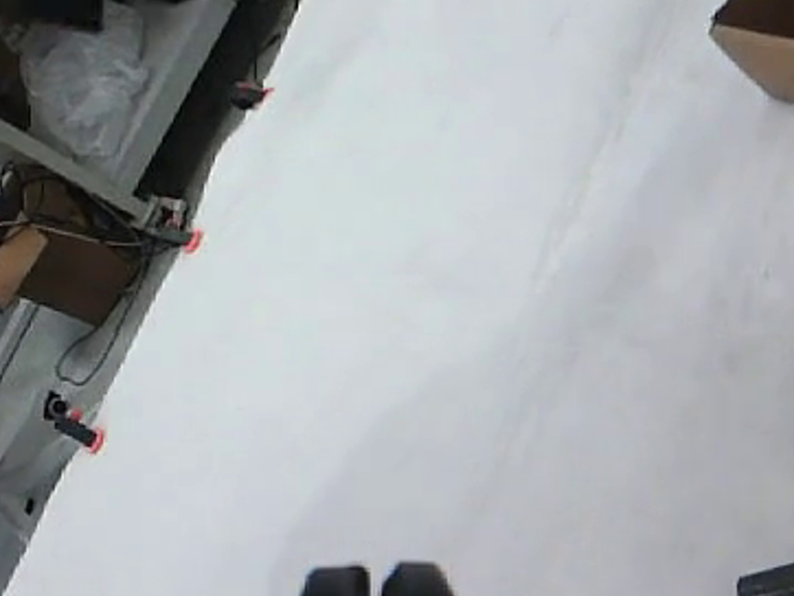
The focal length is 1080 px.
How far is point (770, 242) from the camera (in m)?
0.440
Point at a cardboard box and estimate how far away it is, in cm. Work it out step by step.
Position in the image: (77, 274)
Edges: (33, 299), (87, 201)
Size in the image = √((87 - 33)² + (299 - 201)²) = 112 px
True size ≈ 26.8 cm
Depth = focal length × true size / size in the image = 1080 × 26.8 / 112 = 258.4 cm
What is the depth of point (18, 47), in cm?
266.2
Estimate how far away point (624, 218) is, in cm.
50.7
